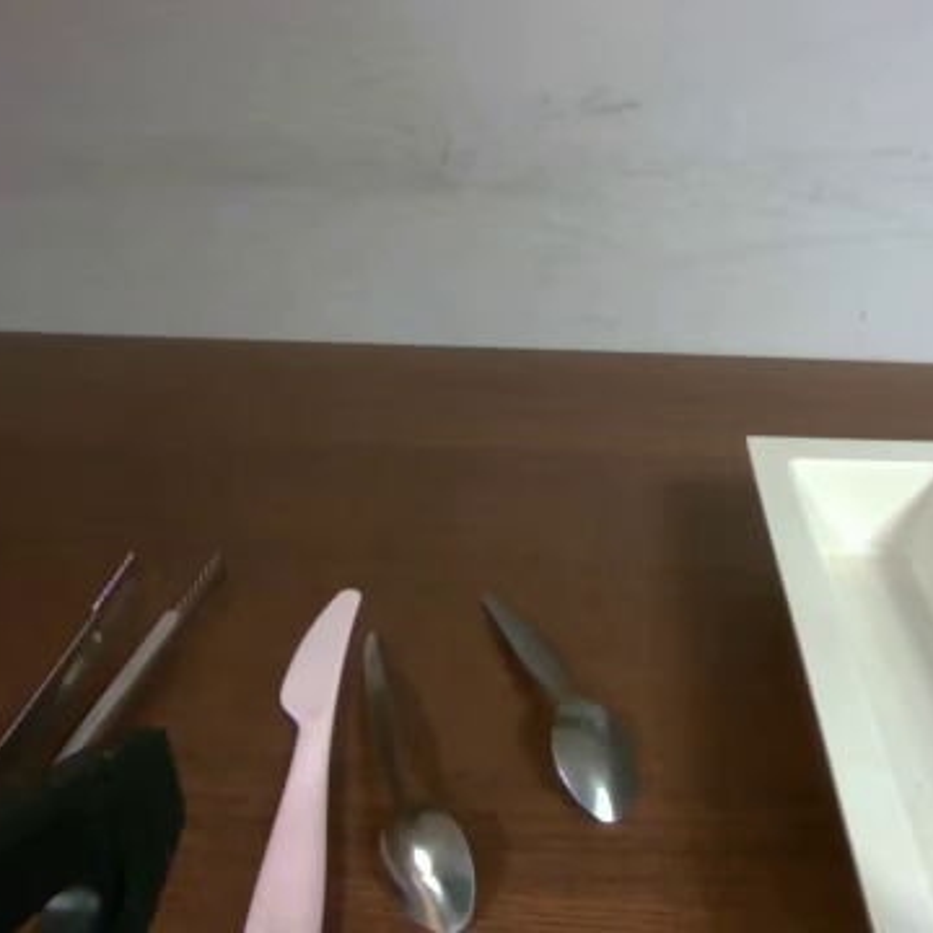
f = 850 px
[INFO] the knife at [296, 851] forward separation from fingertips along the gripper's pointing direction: 11.6 cm
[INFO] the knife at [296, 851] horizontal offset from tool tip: left by 9.2 cm
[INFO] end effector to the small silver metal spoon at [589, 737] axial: 14.7 cm
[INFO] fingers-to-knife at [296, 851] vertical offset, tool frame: down by 15.6 cm
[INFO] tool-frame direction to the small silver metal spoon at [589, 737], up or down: down
